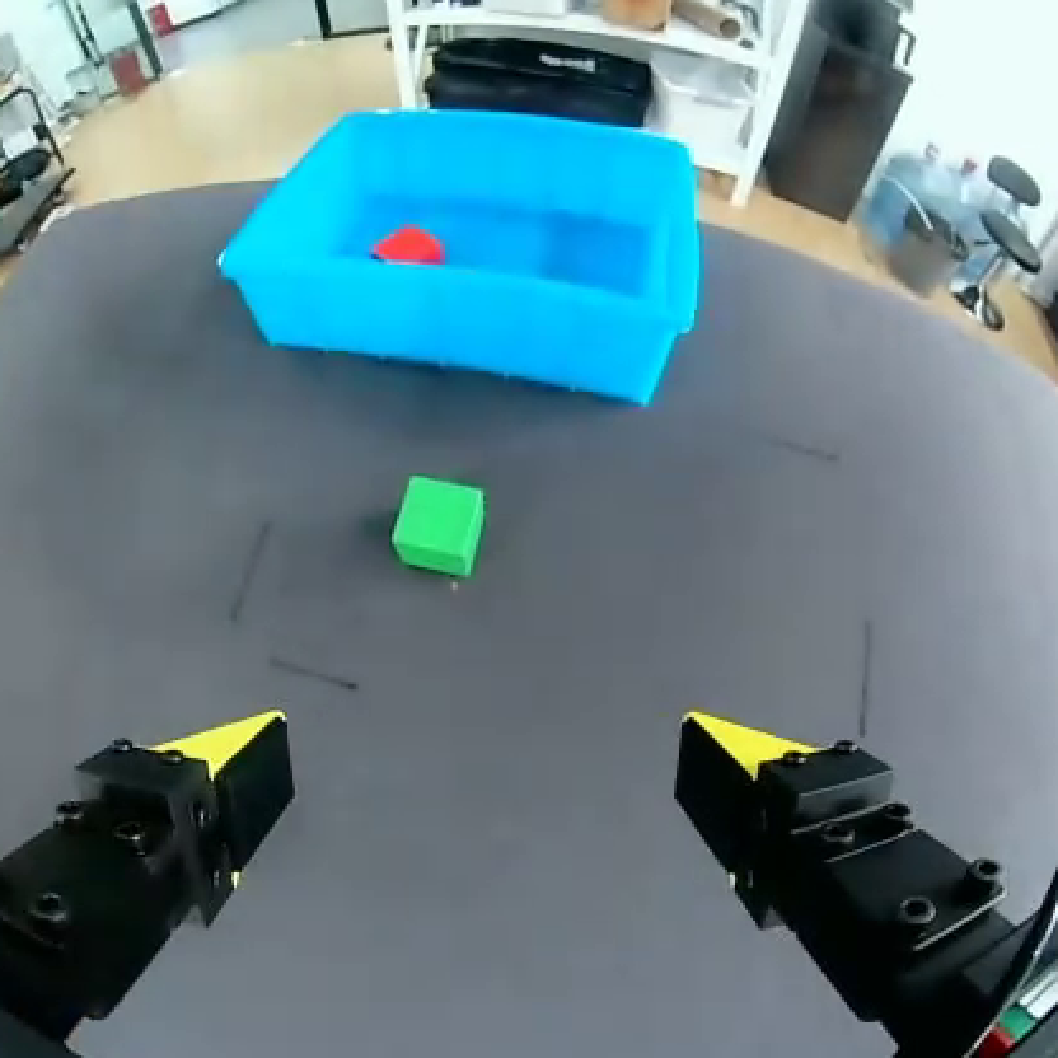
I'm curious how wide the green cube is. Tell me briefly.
Just about 35 mm.
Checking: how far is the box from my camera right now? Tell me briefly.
237 mm from the camera.
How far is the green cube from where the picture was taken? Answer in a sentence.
I'd say 213 mm.
